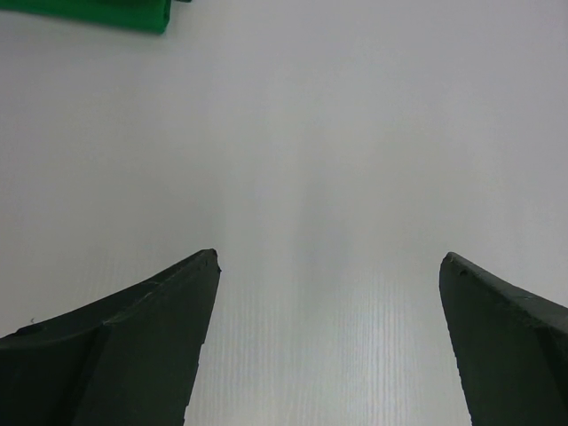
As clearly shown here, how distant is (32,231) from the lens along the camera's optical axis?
0.298 metres

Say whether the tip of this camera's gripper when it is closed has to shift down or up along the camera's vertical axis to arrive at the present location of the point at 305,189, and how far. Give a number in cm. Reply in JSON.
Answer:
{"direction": "up", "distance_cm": 4.0}

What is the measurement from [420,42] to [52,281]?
39.8 centimetres

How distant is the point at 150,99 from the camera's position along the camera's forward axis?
1.093 ft

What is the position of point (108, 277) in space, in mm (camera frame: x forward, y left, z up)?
(299, 129, -48)

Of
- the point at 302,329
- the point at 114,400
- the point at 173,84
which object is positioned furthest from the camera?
the point at 173,84

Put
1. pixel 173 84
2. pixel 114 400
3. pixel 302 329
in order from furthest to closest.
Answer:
1. pixel 173 84
2. pixel 302 329
3. pixel 114 400

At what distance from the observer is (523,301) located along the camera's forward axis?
0.089 m

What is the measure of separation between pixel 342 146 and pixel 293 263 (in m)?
0.116

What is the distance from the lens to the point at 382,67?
376 mm

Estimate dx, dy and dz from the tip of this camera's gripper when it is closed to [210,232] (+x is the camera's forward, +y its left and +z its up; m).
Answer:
(0.168, 0.074, 0.004)

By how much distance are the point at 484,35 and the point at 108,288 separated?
17.69 inches

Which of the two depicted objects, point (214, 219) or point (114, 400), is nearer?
point (114, 400)

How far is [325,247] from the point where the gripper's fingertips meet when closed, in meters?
0.180

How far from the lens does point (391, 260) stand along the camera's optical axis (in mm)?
333

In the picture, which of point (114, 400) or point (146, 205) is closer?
point (114, 400)

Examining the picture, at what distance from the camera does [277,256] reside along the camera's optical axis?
31.9cm

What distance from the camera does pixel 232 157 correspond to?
333 millimetres

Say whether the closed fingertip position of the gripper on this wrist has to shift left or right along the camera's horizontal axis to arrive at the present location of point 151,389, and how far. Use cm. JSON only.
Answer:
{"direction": "left", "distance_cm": 4.9}

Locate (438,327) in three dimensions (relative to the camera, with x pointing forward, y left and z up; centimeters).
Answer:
(32.6, -13.7, -10.1)

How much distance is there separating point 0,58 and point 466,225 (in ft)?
1.374

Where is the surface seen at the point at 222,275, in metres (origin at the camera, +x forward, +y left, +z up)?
(0.310, 0.048, -0.049)

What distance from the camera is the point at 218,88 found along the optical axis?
13.56 inches

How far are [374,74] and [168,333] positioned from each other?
0.337m

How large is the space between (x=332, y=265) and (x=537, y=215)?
0.227m

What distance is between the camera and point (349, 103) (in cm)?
36.1
